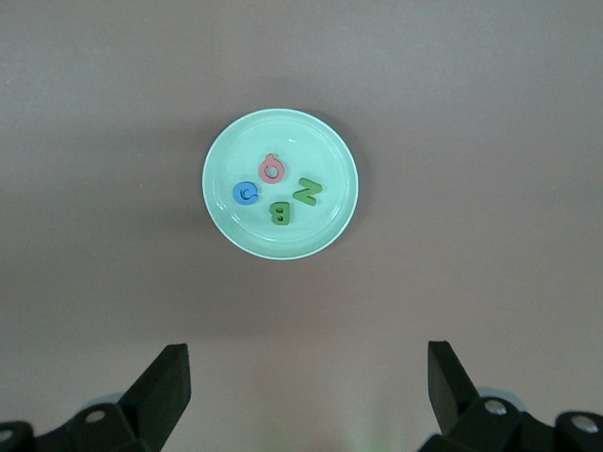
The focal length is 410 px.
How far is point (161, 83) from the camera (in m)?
0.502
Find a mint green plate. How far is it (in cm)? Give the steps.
Position in the image: (281, 177)
Opposite edges: (202, 184), (357, 184)
Size in pixels = 357 - 202 = 155 px
Real size ≈ 19.8 cm
Distance from the camera = focal length * real size / size in pixels = 410 * 19.8 / 155 = 52.4 cm
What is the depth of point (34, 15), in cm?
47.8
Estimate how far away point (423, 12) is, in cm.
48.5
